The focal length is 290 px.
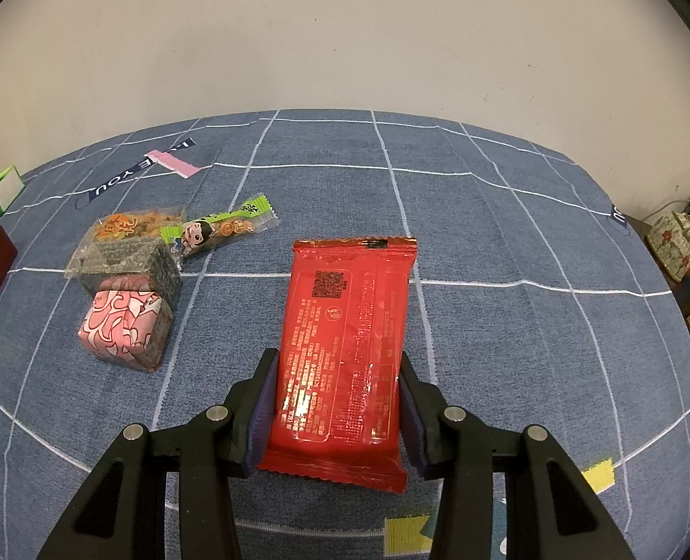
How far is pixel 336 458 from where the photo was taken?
0.09 m

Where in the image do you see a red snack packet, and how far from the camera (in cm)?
(349, 323), 11.4 cm

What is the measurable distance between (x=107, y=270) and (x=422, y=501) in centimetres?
18.0

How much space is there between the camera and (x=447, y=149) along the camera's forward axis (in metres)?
0.28

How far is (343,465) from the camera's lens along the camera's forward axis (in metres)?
0.09

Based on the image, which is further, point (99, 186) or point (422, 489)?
point (99, 186)

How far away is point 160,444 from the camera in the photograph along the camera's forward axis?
0.06 m

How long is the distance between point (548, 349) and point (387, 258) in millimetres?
110

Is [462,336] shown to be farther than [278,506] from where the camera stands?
Yes

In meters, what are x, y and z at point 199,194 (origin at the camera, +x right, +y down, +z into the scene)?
(-0.118, -0.071, 0.210)

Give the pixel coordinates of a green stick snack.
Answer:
(222, 228)

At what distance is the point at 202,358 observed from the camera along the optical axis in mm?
124

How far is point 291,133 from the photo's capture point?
28.5 centimetres

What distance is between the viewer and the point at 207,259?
16.5 cm

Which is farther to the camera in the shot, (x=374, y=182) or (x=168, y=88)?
(x=168, y=88)

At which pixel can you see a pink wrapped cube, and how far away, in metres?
(123, 337), 0.102 metres

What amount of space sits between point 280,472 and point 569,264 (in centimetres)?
23.9

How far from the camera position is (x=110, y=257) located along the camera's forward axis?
117 mm

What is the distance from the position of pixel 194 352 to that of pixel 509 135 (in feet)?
1.55

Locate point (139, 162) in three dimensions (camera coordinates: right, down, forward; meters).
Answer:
(-0.238, -0.139, 0.259)
